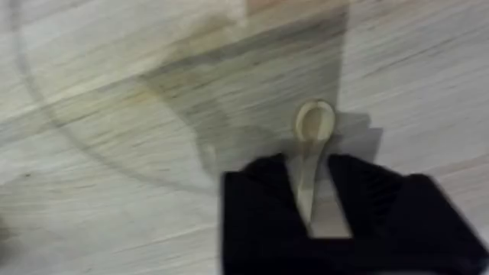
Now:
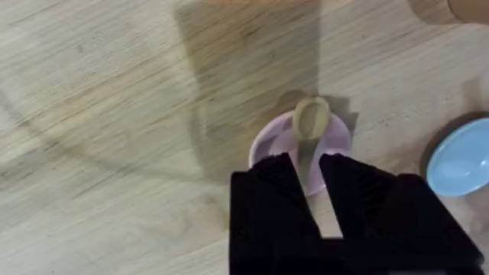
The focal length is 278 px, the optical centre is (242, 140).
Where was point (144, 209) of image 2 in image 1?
[429, 106]
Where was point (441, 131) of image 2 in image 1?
out of view
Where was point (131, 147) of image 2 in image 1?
[470, 12]
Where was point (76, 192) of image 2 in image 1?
[376, 66]
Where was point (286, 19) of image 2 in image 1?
out of view
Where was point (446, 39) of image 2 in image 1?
out of view
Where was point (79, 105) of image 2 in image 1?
out of view
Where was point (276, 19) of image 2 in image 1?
out of view
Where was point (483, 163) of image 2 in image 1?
out of view
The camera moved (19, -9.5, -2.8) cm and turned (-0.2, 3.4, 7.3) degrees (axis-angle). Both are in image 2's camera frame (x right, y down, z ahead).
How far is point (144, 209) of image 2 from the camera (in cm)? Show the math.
In image 1: (429, 106)
Lens distortion: small
Without the rotation = (429, 106) rotated by (0.2, -3.4, -7.3) degrees = (400, 85)
Parallax in x = 400 - 144 = 256 px
Pixels from centre = 400 - 242 = 158 px
Depth = (focal length · move right - pixels from centre · move ahead) / parallax = (278 · 19 - 158 · (-2.8)) / 256 = (5282 - (-442.4)) / 256 = 5724.4 / 256 = 22.4 cm
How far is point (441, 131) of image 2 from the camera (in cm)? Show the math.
In image 1: out of view, so can't triangulate
Depth by eye ≈ 23.5 cm
